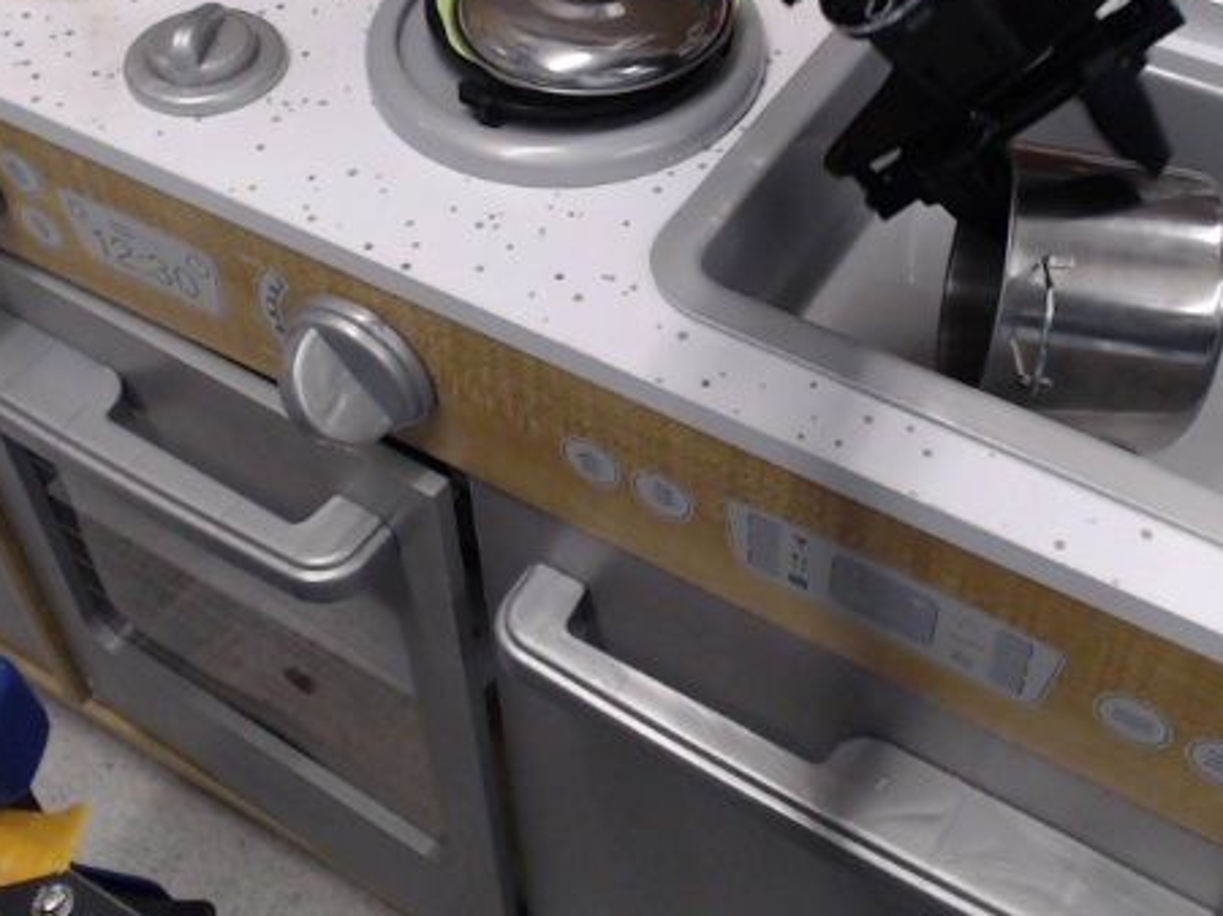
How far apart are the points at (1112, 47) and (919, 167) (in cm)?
6.2
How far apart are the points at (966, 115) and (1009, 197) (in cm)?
3.8
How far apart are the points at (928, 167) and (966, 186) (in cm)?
1.3
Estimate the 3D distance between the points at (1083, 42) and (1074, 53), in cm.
0.4
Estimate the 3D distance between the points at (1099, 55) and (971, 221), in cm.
6.3
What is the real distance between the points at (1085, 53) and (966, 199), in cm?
5.5
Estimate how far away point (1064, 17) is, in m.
0.45
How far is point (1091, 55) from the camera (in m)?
0.45
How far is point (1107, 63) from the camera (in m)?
0.45
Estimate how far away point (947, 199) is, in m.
0.48
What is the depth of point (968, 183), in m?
0.47
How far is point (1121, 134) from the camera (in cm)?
47.0
